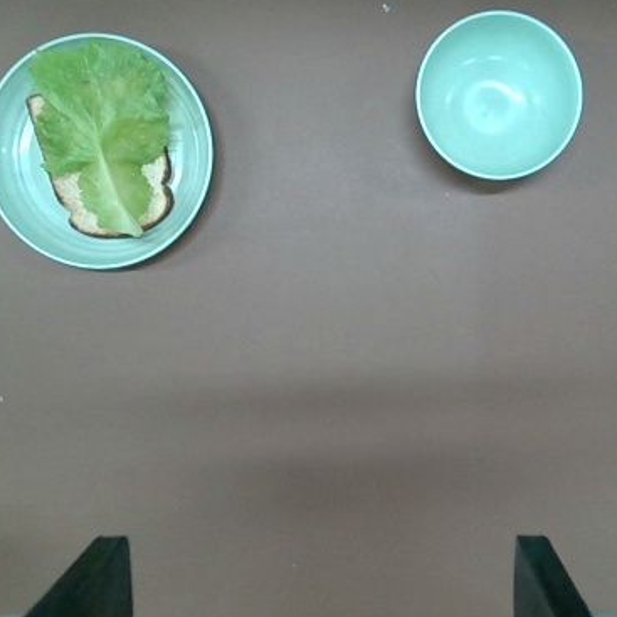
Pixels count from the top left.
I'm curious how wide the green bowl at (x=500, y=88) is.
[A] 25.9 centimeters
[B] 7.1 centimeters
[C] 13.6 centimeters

[C]

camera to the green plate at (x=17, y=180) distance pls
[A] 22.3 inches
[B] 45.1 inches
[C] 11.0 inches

[A]

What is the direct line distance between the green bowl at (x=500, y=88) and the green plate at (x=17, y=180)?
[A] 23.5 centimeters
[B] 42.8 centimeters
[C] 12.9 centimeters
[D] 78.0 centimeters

[B]

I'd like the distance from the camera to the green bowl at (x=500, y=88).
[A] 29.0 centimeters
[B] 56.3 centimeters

[B]

